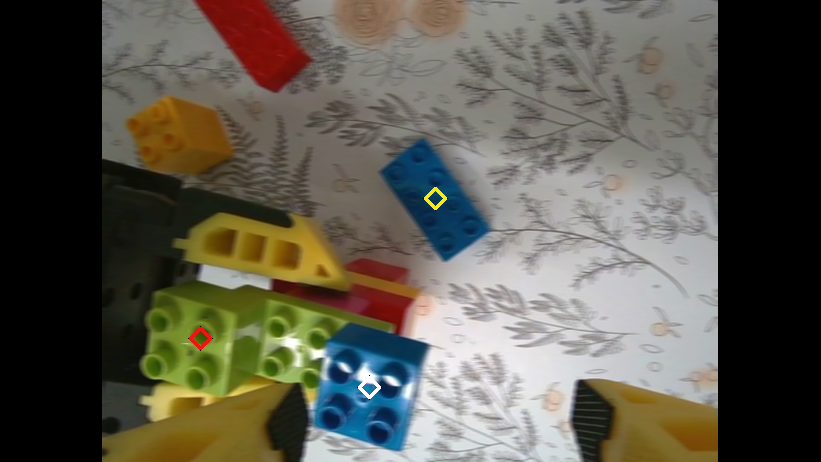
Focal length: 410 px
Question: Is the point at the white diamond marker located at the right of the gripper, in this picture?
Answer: No

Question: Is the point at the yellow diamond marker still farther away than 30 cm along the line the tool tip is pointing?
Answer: No

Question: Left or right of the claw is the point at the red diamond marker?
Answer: Left for the point at the red diamond marker.

